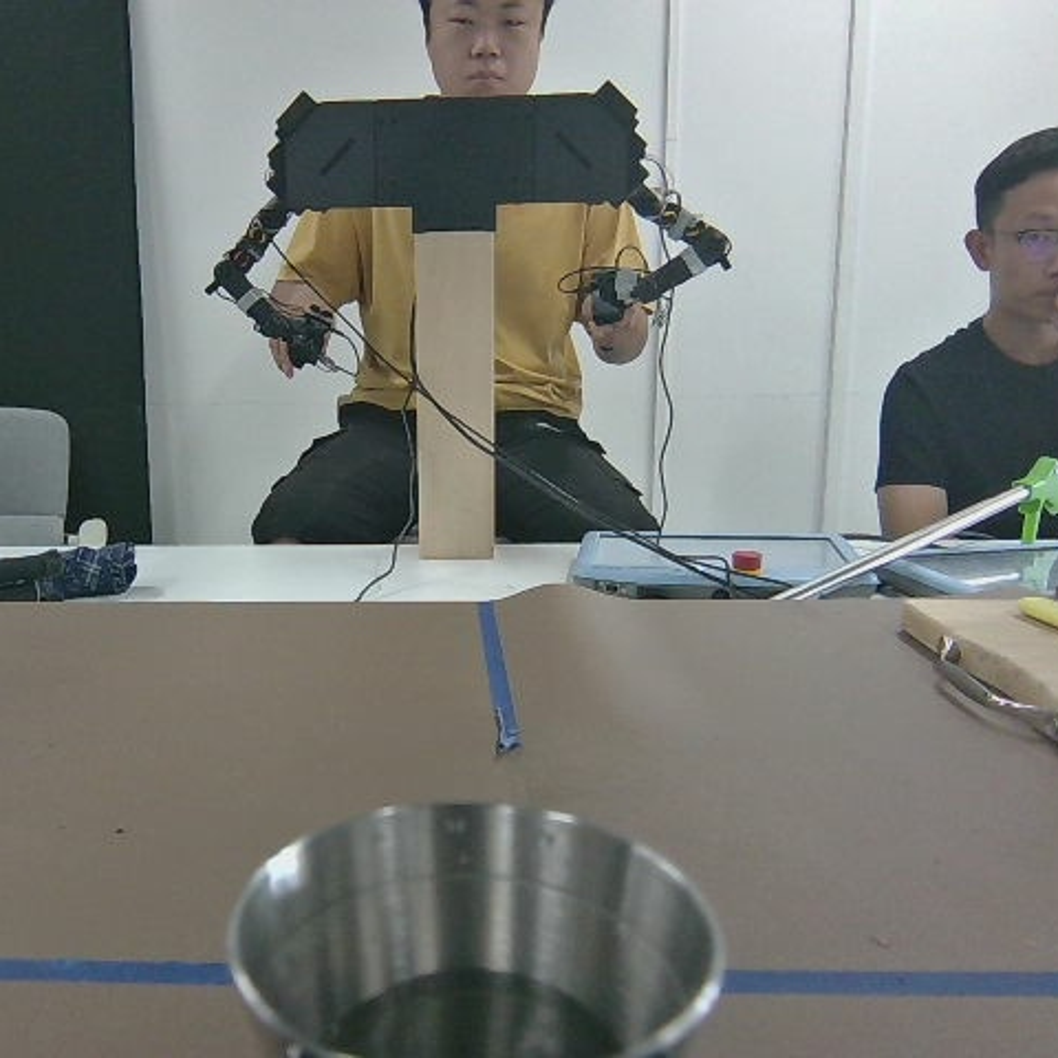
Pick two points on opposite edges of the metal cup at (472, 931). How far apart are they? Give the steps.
Physical size ≈ 4.8 cm
Opposite edges: (230, 931), (717, 931)
Size in pixels = 717 − 230 = 487 px
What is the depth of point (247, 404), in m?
2.544
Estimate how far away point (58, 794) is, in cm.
40.0
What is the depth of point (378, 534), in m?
1.468
